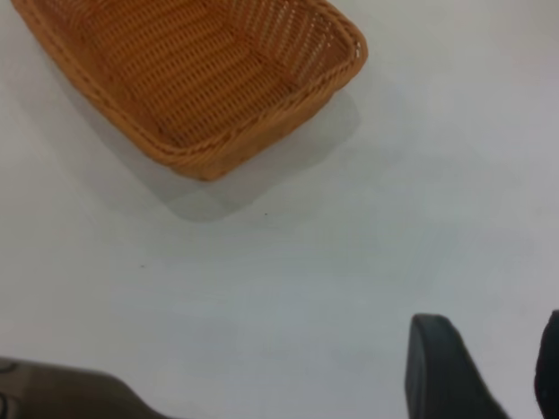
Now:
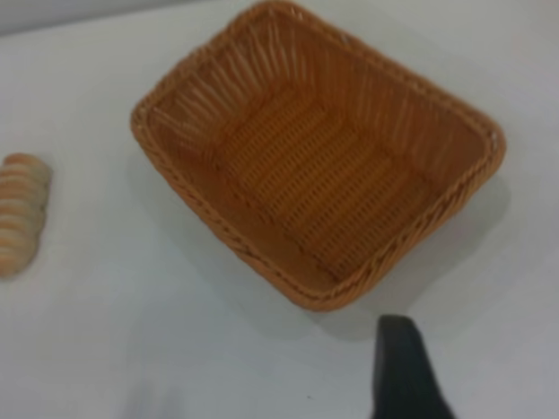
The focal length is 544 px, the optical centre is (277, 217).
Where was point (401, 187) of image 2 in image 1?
[267, 92]
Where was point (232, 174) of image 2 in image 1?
[98, 47]
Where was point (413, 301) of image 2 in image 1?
[258, 196]
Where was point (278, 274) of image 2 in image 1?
[135, 129]
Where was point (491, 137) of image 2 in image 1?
[356, 45]
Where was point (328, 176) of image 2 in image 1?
[200, 68]
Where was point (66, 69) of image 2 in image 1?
out of view
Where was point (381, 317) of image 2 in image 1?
[228, 203]
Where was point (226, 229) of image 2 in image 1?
[85, 79]
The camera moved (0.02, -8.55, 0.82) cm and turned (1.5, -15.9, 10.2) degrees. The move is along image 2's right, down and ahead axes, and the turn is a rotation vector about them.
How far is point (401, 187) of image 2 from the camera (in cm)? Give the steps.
Match in image 1: (267, 92)
Lens distortion: small
Corrected for the turn = (267, 92) rotated by (-1.5, 15.9, -10.2) degrees = (398, 94)
Shift in y = 94 − 187 = -93 px
Pixels from centre = 94 − 217 = -123 px
Depth = (focal length × move down − pixels from centre × move ahead) / shift = (544 × (-8.55) − (-123) × 0.82) / (-93) = (-4651.2 − (-100.86)) / (-93) = -4550.34 / (-93) = 48.9 cm
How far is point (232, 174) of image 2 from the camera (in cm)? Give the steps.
Match in image 1: (98, 47)
Lens distortion: small
Corrected for the turn = (98, 47) rotated by (-1.5, 15.9, -10.2) degrees = (231, 91)
Shift in y = 91 − 174 = -83 px
Pixels from centre = 91 − 217 = -126 px
Depth = (focal length × move down − pixels from centre × move ahead) / shift = (544 × (-8.55) − (-126) × 0.82) / (-83) = (-4651.2 − (-103.32)) / (-83) = -4547.88 / (-83) = 54.8 cm
